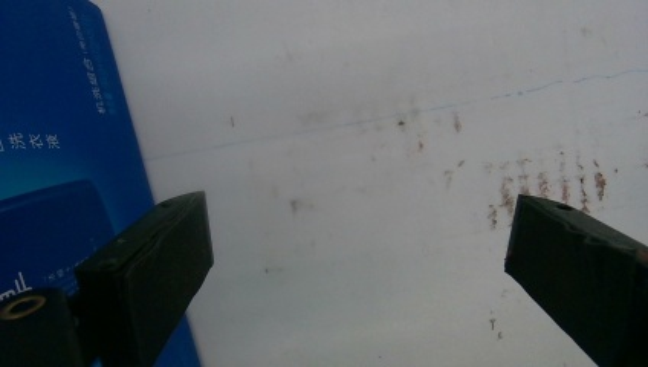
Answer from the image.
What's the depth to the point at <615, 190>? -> around 7.7 inches
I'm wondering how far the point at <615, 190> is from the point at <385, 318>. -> around 6.2 inches
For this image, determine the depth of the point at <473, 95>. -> around 7.3 inches
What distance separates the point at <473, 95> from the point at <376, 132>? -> around 2.3 inches
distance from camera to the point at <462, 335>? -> around 8.2 inches
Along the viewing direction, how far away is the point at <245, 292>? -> around 7.9 inches
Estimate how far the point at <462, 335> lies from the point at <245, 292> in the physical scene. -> around 5.4 inches
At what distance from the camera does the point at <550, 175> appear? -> around 7.6 inches
